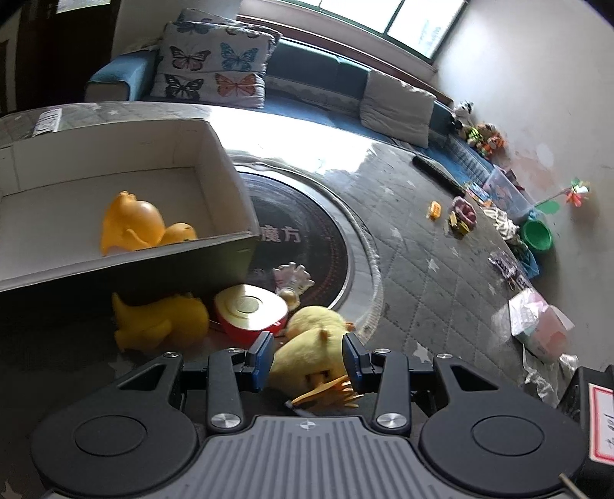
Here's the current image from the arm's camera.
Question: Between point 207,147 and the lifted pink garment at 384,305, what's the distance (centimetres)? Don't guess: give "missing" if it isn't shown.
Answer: missing

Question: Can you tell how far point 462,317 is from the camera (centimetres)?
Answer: 33.6

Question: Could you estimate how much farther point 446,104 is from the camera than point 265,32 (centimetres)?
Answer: 101.9

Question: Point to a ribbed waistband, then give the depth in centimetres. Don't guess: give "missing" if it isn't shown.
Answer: missing

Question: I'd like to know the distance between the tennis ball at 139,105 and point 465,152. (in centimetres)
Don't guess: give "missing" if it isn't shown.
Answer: missing

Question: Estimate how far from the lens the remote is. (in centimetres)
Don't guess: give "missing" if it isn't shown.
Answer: 61.8

